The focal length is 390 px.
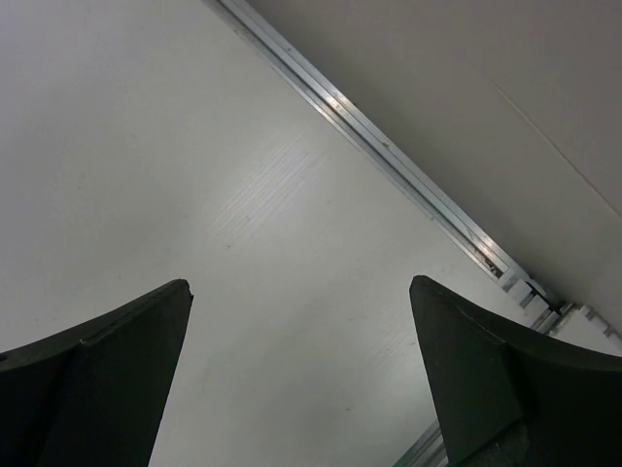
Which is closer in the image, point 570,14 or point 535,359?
point 535,359

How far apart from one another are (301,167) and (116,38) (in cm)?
24.6

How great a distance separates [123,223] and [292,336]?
223 millimetres

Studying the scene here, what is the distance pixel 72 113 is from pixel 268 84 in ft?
0.709

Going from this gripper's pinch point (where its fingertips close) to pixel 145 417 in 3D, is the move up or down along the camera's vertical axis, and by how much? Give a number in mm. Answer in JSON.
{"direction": "down", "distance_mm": 33}

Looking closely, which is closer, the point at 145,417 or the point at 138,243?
the point at 145,417

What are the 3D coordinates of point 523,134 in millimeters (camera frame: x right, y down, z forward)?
(161, -78, 292)

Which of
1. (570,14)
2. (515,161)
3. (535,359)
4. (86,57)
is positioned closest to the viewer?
(535,359)

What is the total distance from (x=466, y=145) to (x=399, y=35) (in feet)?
0.400

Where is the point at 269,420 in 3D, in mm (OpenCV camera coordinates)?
(-49, 208, 431)

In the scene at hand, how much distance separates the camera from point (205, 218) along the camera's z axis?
423 mm

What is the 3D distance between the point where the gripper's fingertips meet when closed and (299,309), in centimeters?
28.8

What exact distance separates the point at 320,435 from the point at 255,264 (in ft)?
0.684

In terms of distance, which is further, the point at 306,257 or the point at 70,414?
the point at 306,257

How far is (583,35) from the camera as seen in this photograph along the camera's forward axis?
193mm

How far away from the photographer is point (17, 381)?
0.206 ft

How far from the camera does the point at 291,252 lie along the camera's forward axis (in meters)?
0.428

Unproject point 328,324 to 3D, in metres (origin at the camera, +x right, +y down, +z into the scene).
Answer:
(0.017, 0.099, 0.432)

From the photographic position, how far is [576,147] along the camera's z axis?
26.1cm

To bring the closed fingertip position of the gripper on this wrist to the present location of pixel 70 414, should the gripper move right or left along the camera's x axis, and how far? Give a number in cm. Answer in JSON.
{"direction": "left", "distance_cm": 4.4}

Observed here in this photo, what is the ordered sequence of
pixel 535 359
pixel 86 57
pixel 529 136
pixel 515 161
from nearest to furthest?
pixel 535 359, pixel 529 136, pixel 515 161, pixel 86 57

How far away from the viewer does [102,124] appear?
416mm

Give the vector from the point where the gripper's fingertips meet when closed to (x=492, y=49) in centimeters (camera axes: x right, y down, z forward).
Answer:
(12.1, -14.0, 9.5)

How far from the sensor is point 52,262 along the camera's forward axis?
16.42 inches

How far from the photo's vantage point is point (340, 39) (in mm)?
376

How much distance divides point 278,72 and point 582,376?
1.413 ft

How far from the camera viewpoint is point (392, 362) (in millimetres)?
436
